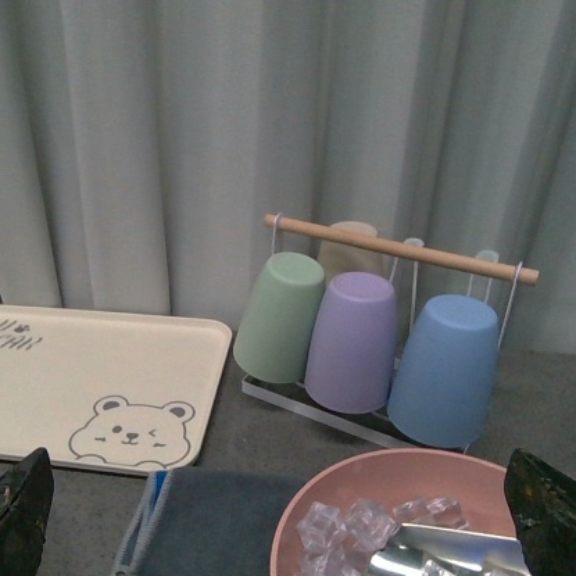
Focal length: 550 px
<question>The grey cloth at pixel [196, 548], left of the hand or right of it?</question>
<answer>left</answer>
<question>Up or down from the gripper's aim in the wrist cam: how far to the grey cloth, in m?</question>
<answer>down 0.269</answer>
<question>Given the gripper's current pointing direction, how far ahead of the fingertips is the grey cloth, in m? Leave out the unit.</question>
<answer>0.200</answer>
